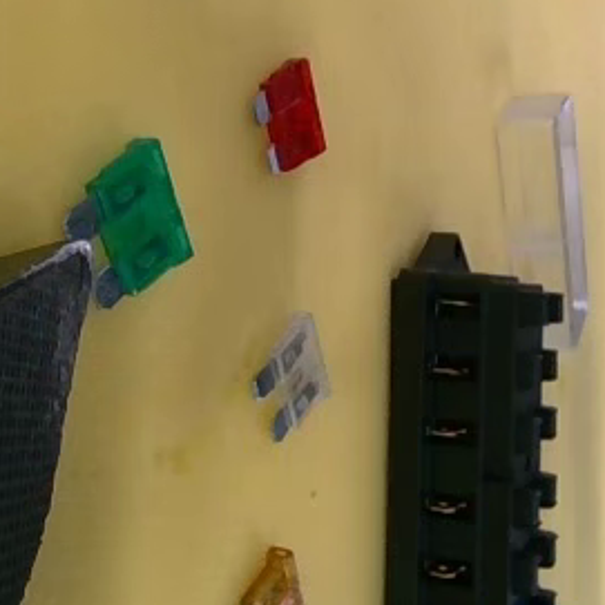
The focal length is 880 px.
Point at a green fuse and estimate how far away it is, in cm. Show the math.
Pixel: (137, 219)
Edges: (103, 166), (155, 280)
Apparent size = sqrt((155 - 103)^2 + (280 - 166)^2) = 125 px
True size: about 1.8 cm
Depth = focal length * true size / apparent size = 880 * 1.8 / 125 = 12.7 cm
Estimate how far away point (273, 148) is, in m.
0.16
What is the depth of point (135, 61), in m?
0.12
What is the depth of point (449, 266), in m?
0.23
